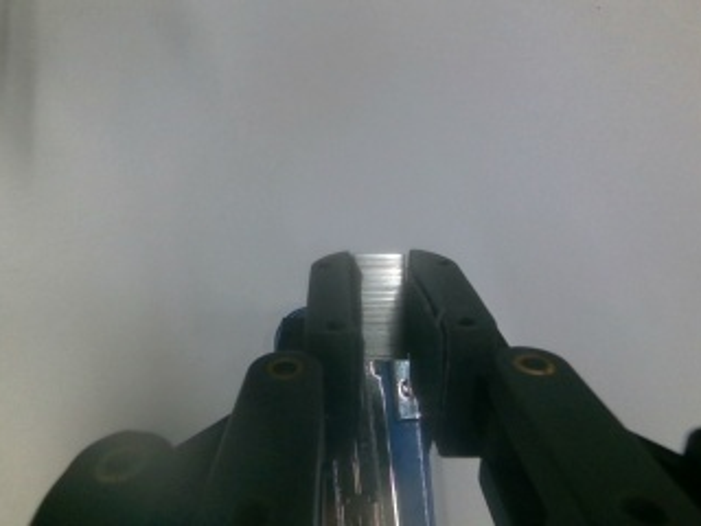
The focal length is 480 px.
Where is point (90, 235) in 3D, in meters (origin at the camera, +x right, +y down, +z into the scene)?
(-0.123, -0.013, 0.221)

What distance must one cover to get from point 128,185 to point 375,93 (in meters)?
0.13

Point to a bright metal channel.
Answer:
(410,439)

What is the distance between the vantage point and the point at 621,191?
0.725 feet

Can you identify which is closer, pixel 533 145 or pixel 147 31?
pixel 533 145

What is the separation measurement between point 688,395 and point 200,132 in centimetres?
24.5

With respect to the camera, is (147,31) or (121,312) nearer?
(121,312)

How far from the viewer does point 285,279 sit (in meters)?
0.21

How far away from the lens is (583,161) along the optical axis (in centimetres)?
22.7

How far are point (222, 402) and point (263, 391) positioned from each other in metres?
0.14

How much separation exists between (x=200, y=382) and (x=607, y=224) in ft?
0.62

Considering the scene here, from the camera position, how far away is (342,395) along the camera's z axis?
0.07 meters

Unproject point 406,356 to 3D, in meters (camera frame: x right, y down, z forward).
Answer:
(0.012, 0.020, 0.104)

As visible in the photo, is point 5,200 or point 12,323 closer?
point 12,323

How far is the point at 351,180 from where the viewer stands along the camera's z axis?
227mm

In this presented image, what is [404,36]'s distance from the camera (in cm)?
25.7

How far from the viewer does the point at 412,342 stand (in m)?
0.10

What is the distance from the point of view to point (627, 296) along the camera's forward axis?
0.20 m

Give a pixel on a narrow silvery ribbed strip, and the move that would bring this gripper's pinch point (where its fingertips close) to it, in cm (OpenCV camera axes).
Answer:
(377, 299), offset (0.1, 0.2, -0.5)

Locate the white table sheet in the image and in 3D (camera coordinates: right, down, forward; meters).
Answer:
[95,165], at (-0.128, -0.049, 0.234)
